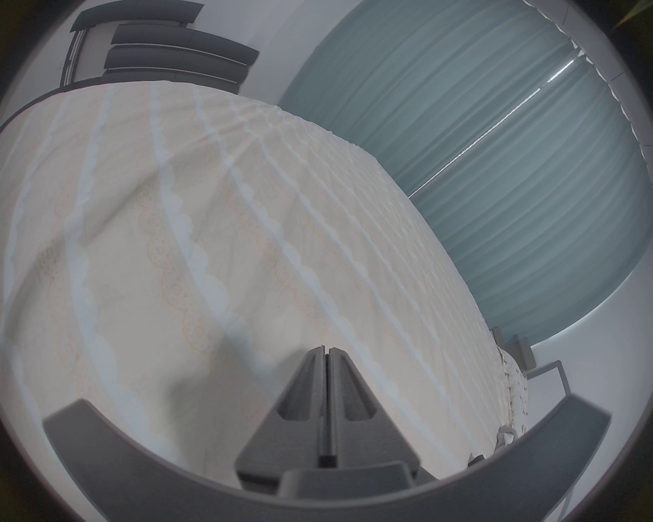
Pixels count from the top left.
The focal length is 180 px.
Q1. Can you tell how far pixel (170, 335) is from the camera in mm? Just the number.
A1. 73

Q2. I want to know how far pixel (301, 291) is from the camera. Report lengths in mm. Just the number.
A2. 147

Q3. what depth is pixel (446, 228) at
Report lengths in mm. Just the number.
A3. 1082

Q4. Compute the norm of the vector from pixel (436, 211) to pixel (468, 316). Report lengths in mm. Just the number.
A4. 825

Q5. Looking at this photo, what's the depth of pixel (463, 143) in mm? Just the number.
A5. 815

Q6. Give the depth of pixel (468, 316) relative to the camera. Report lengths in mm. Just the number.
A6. 525

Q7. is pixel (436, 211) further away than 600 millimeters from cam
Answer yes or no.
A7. Yes.

